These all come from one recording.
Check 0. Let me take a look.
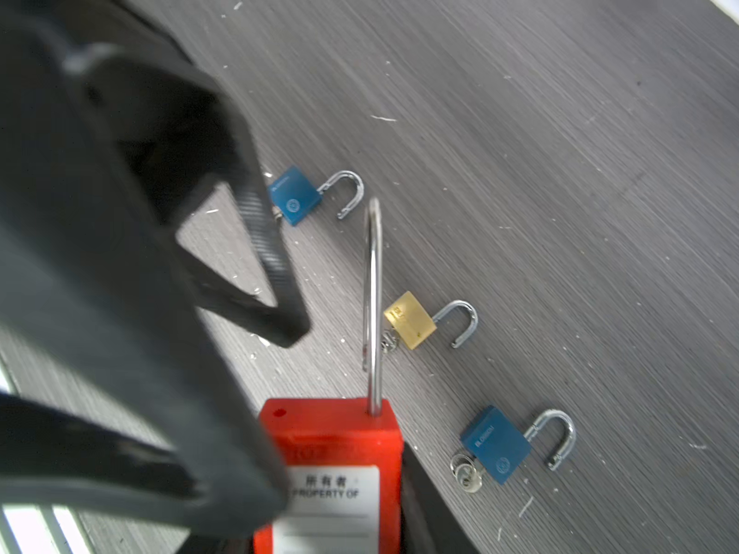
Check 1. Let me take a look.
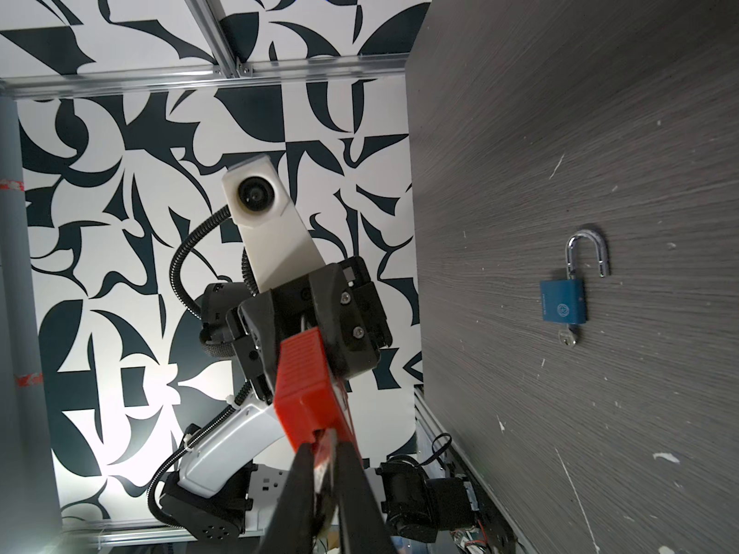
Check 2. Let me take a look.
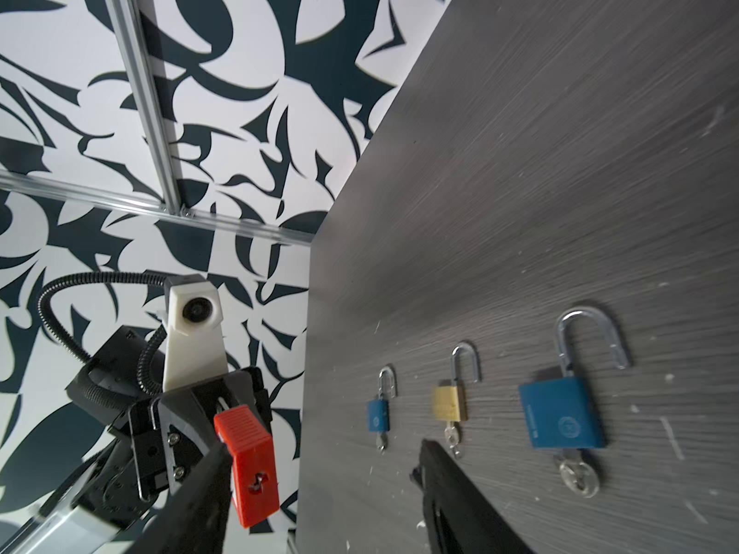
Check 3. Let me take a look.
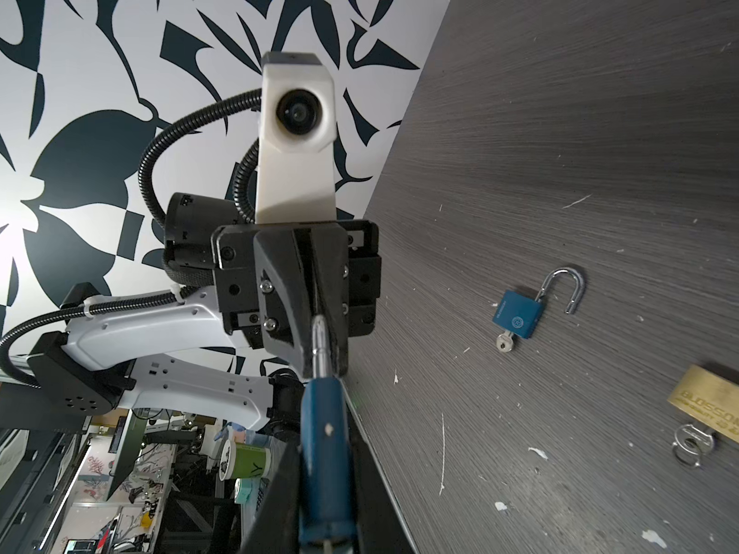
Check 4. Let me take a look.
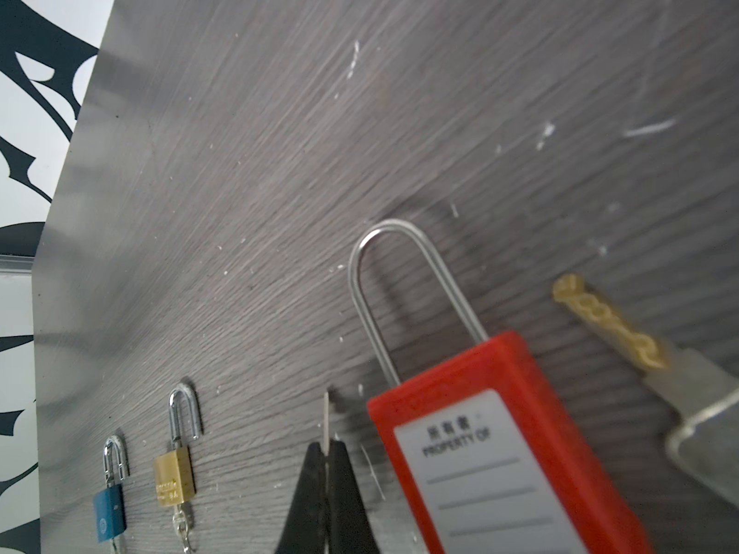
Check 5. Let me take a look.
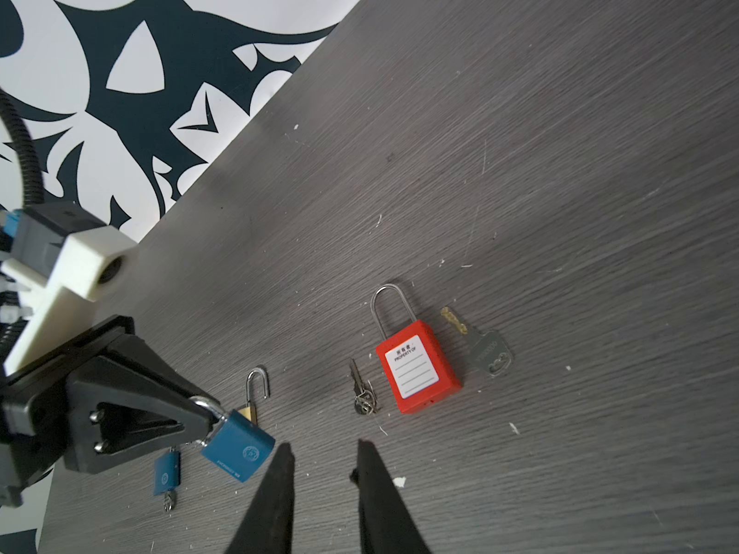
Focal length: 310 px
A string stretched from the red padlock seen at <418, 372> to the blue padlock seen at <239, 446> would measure 12 centimetres.
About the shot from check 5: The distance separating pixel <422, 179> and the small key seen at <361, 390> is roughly 17 centimetres.
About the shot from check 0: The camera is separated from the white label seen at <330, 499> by 8 centimetres.
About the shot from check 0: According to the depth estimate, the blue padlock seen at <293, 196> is 25 centimetres from the camera.
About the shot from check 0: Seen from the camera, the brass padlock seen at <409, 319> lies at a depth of 25 centimetres.
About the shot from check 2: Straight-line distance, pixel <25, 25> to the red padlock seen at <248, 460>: 69 centimetres.
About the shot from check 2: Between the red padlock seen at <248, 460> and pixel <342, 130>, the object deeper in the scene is pixel <342, 130>.
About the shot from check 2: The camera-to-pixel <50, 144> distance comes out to 60 centimetres.
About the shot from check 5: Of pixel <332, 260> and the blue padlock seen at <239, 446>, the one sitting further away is pixel <332, 260>.
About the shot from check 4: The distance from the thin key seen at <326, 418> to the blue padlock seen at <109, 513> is 26 centimetres.
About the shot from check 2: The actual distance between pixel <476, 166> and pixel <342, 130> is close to 39 centimetres.
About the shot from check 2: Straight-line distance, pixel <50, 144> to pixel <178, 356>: 77 centimetres.
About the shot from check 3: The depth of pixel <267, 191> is 16 centimetres.
